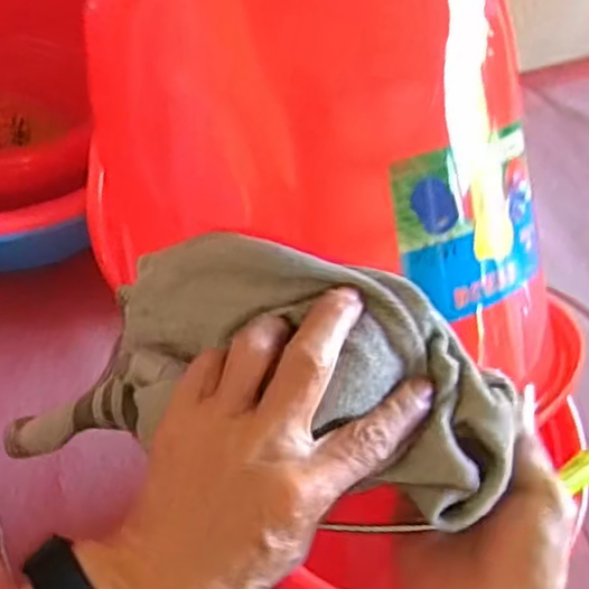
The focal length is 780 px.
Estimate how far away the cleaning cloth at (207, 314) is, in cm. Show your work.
Opposite edges: (16, 421), (497, 504)
True size: about 25.6 cm
Apparent size = sqrt((497 - 16)^2 + (504 - 421)^2) = 488 px
Depth = focal length * true size / apparent size = 780 * 25.6 / 488 = 40.9 cm
